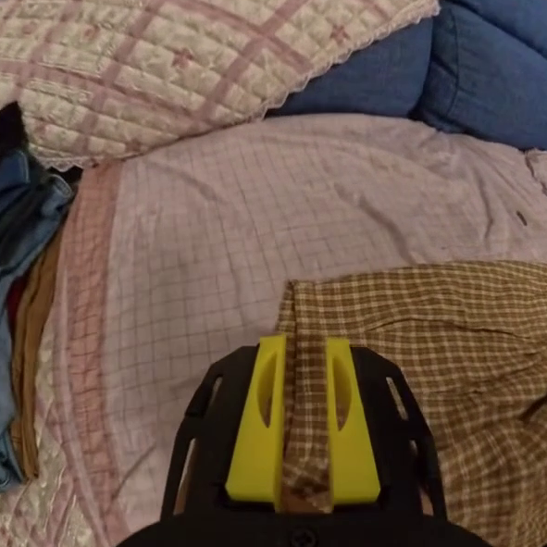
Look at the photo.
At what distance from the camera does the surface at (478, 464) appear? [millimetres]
~179 mm
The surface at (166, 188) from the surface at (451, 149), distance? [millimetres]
~732 mm
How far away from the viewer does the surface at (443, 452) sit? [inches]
~7.8 in
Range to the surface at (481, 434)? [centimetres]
~20.0 cm
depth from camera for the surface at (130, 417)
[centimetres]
~26.7 cm
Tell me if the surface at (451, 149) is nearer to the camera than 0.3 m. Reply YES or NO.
NO
